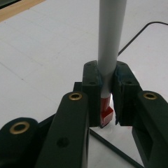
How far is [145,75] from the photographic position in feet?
0.550

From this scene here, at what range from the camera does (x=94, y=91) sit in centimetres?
8.2

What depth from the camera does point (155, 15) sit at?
0.254m

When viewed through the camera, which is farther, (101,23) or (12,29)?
(12,29)

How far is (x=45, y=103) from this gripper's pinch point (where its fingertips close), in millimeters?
82

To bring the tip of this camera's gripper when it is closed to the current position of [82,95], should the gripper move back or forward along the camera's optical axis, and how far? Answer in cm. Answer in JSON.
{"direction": "back", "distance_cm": 3.0}

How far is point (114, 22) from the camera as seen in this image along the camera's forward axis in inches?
2.94

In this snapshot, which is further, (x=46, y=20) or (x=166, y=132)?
(x=46, y=20)

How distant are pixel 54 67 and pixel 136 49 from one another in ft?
0.359

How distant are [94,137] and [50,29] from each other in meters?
0.195

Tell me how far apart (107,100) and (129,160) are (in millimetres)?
52

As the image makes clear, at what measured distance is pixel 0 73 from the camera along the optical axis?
200mm

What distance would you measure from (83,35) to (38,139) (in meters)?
0.200

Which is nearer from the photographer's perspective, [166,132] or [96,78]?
[166,132]

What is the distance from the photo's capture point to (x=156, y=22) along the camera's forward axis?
234 mm

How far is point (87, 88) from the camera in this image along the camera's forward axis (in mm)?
82

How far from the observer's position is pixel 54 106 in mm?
160

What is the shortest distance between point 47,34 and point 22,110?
0.139m

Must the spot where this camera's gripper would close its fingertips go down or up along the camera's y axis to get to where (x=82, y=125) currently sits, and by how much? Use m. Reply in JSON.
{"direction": "down", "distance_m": 0.020}

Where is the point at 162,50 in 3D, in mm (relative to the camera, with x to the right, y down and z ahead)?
(103, -44, 191)

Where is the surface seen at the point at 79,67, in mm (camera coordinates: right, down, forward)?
(-5, -21, 193)

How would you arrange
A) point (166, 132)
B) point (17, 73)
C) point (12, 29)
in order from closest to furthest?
1. point (166, 132)
2. point (17, 73)
3. point (12, 29)

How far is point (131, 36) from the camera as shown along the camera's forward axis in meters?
0.222

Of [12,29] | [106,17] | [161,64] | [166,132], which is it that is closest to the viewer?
[166,132]

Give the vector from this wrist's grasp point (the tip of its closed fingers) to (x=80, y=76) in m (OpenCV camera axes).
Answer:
(-0.017, -0.005, 0.076)

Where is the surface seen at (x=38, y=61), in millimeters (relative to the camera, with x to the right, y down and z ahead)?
(-60, -30, 209)

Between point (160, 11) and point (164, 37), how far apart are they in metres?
0.087
